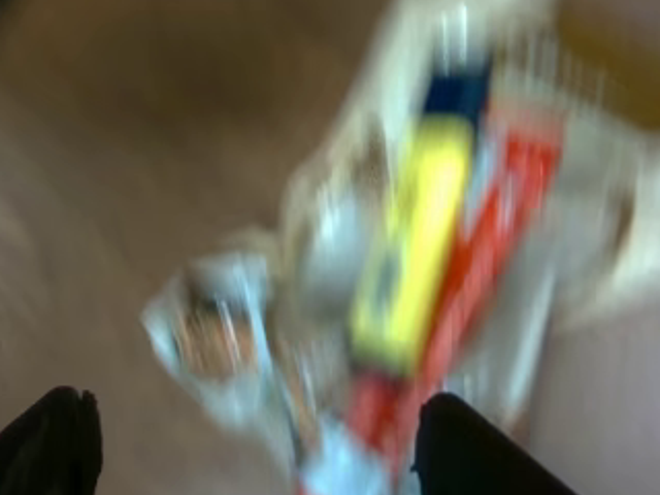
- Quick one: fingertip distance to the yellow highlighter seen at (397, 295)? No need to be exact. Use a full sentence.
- Measured at the fingertips, my distance to the yellow highlighter seen at (397, 295) is 131 mm.
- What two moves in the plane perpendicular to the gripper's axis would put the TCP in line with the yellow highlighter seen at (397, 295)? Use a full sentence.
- The in-plane displacement from the gripper axis to the yellow highlighter seen at (397, 295) amounts to 44 mm right and 53 mm down.
